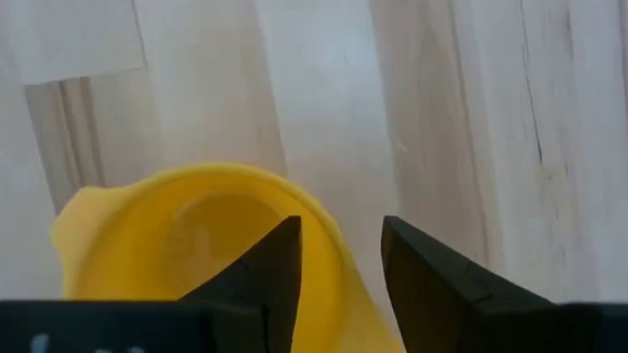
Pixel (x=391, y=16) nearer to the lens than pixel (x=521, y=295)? No.
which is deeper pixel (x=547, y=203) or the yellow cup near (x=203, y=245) Pixel (x=547, y=203).
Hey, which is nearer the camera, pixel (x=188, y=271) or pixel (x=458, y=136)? Pixel (x=188, y=271).
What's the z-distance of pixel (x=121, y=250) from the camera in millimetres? About 104 millimeters.
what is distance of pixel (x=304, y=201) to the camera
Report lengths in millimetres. About 128 millimeters.
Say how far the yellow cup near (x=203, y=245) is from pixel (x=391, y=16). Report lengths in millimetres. About 114 millimeters.
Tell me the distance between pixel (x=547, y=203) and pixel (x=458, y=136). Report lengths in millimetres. About 50 millimeters.
